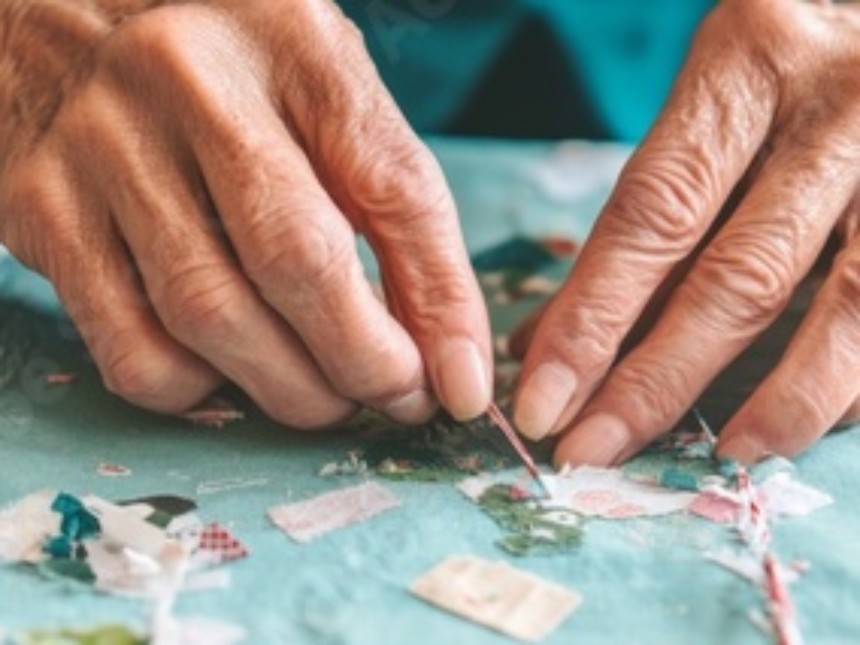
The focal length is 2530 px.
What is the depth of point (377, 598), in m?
0.444
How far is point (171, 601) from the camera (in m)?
0.443
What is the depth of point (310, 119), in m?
0.514
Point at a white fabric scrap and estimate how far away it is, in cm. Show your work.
Location: (498, 595)
Opposite edges: (416, 579), (570, 613)
Size in pixels = sqrt((570 - 416)^2 + (613 - 579)^2) = 158 px
Real size ≈ 2.8 cm
Depth = focal length * real size / size in pixels = 2530 * 2.8 / 158 = 44.8 cm
